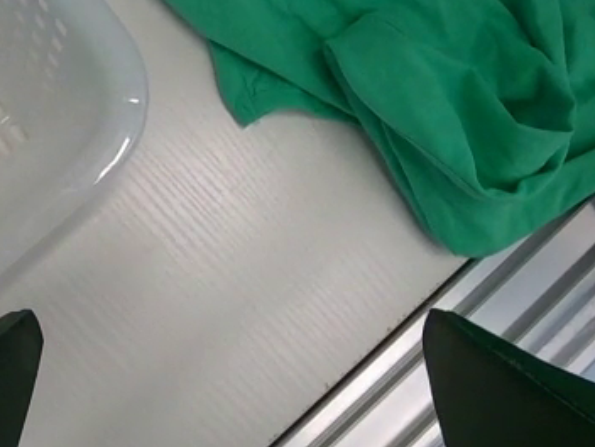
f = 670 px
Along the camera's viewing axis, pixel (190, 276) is 13.0 inches out.
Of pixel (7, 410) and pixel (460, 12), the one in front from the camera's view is pixel (7, 410).
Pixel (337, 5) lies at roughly 13.0 inches from the camera.
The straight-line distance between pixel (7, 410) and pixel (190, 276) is 8.1 inches.
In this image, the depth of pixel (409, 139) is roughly 12.2 inches.
